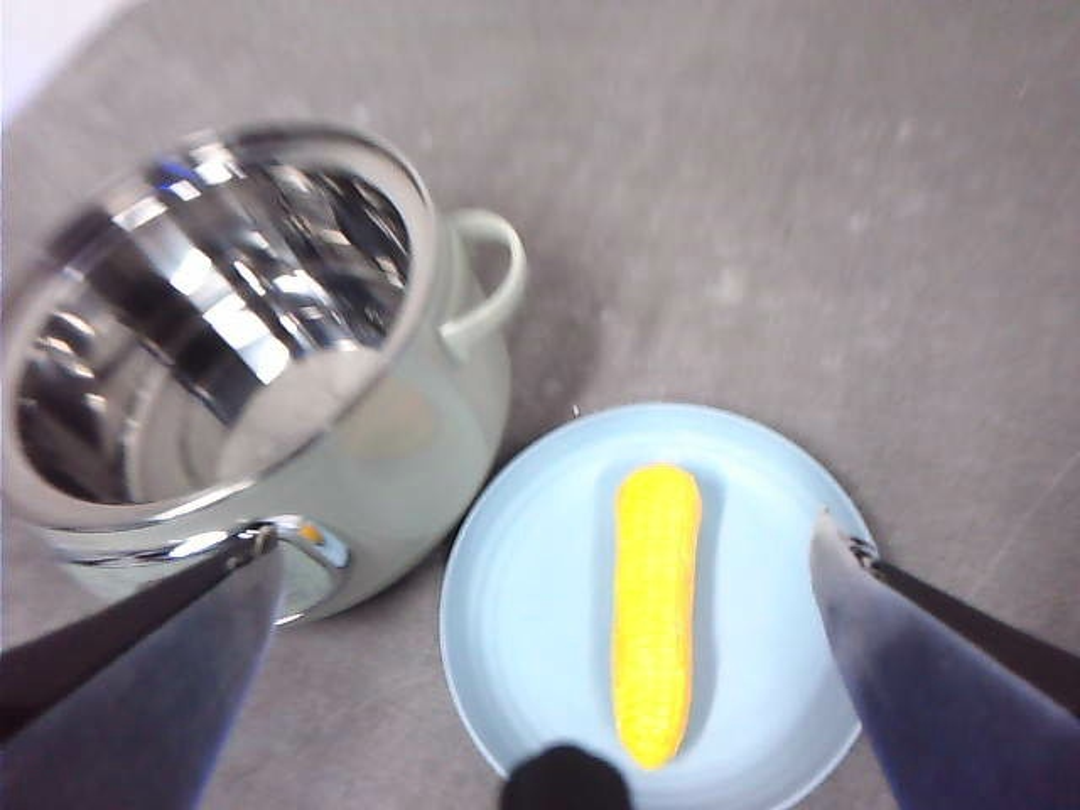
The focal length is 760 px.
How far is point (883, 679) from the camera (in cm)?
10.3
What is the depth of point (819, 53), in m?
0.560
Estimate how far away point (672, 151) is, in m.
0.539
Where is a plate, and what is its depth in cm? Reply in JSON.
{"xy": [527, 586], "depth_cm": 37.7}
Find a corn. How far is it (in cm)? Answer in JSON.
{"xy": [658, 502], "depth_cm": 34.9}
